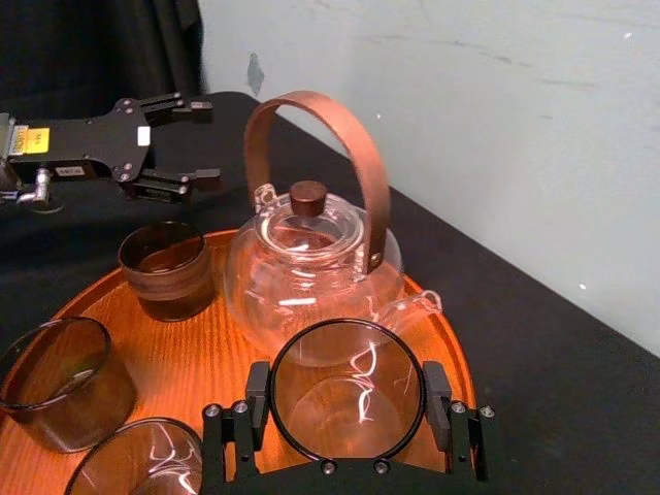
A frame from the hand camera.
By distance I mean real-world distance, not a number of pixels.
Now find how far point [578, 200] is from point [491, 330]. 13.2 cm
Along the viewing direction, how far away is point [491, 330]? 34.5 cm
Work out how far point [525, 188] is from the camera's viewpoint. 37.7 cm
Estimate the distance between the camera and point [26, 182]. 31.2 cm
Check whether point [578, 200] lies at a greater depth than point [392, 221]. Nope
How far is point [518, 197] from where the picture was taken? 38.6 cm
